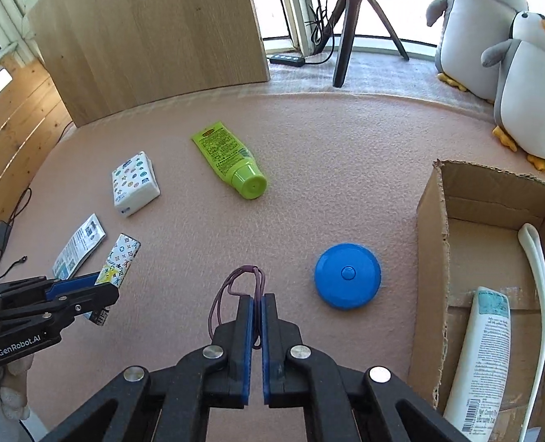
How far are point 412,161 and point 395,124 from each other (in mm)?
61

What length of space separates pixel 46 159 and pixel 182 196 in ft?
1.930

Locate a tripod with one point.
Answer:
[354,21]

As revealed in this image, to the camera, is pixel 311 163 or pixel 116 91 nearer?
pixel 311 163

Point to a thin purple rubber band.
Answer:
(229, 285)

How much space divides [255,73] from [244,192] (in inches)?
9.81

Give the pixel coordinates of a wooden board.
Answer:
(148,25)

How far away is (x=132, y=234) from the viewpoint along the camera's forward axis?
25.2cm

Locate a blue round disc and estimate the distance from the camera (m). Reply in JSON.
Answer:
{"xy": [348, 276], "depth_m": 0.171}

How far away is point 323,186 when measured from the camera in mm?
233

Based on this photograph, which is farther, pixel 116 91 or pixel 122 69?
pixel 116 91

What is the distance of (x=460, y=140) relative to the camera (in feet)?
0.763

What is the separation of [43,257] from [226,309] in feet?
1.091

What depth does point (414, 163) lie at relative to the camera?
22.7cm

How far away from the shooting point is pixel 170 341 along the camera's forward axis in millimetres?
181

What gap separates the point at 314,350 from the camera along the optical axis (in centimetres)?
7.7

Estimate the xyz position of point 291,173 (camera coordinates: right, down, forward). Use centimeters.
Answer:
(1.9, -4.7, 24.8)

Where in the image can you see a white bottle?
(480,366)

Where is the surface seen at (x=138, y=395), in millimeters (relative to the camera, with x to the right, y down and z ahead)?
(-36, 47, 50)

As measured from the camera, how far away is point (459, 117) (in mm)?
252

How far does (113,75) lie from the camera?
387mm

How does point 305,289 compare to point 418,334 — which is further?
point 305,289

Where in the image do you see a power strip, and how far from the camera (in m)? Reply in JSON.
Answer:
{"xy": [288, 60], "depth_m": 0.383}
